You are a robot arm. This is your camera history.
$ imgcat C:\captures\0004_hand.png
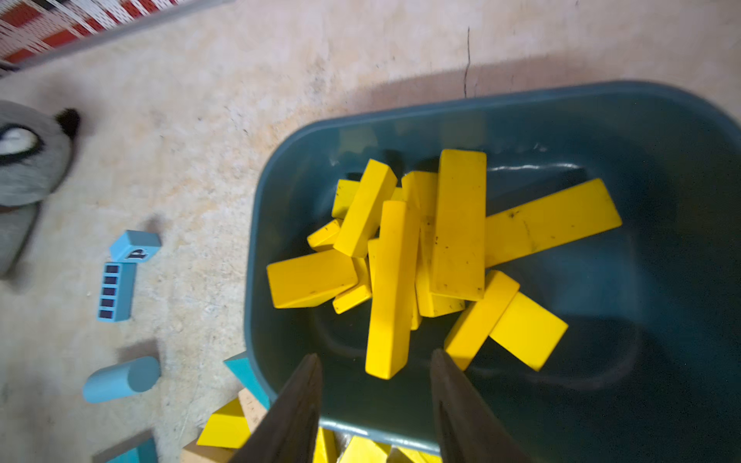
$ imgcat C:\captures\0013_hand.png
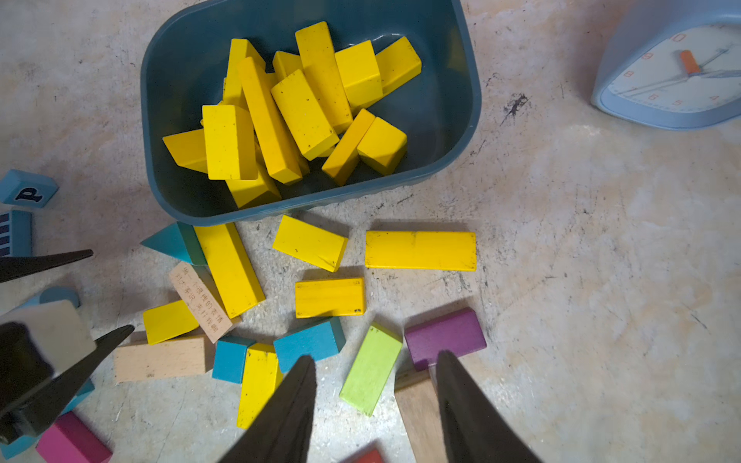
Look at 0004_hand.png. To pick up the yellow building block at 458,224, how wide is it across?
Best guess: 31 mm.
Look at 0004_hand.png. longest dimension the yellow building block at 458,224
I'd say 88 mm.
